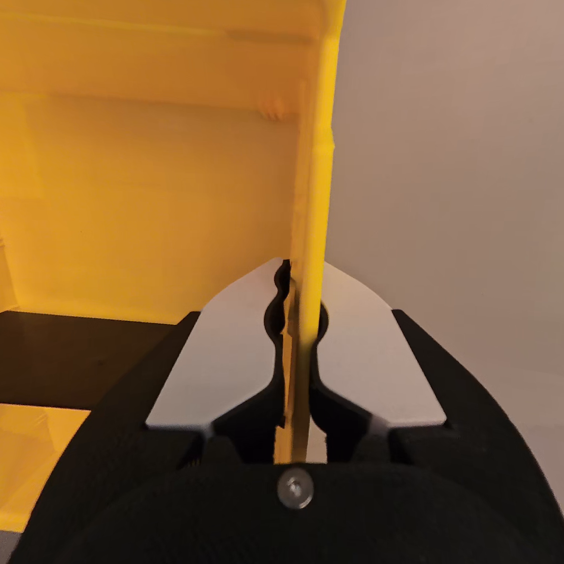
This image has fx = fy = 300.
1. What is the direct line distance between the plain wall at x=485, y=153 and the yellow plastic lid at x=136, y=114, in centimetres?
18.9 centimetres
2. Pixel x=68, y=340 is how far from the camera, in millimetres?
183 millimetres
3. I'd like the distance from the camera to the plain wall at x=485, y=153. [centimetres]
15.4 centimetres
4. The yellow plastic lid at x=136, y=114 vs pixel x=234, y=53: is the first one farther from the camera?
yes
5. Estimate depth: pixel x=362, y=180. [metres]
0.167 metres
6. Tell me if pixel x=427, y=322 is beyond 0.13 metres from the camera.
yes
